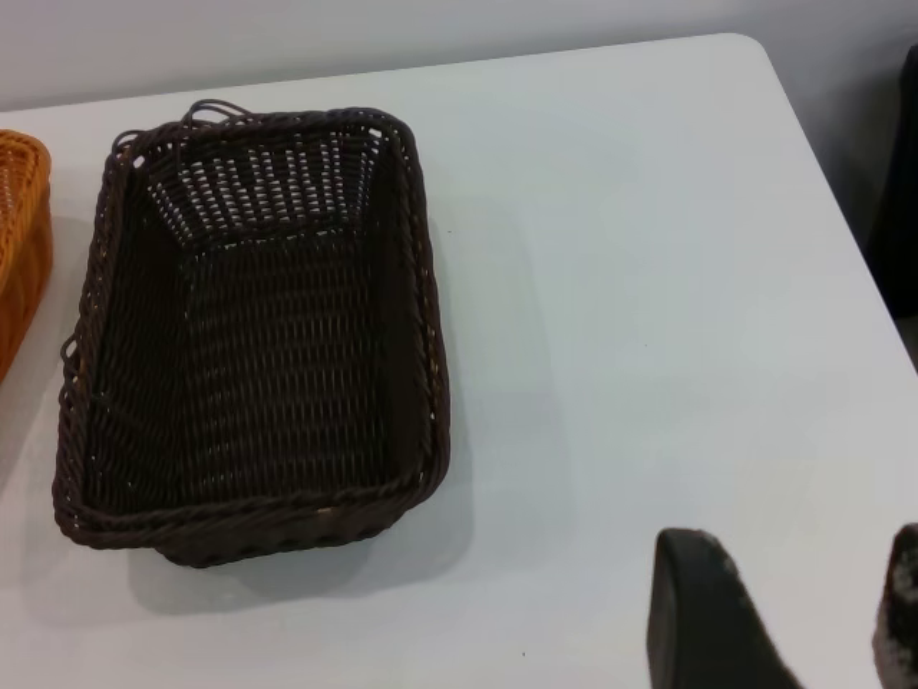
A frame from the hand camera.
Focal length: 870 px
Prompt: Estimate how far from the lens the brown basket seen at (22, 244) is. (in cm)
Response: 56.3 cm

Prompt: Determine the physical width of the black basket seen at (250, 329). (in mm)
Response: 204 mm

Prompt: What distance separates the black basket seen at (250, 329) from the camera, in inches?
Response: 23.0 in

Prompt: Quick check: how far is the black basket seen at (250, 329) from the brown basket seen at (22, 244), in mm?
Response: 151 mm

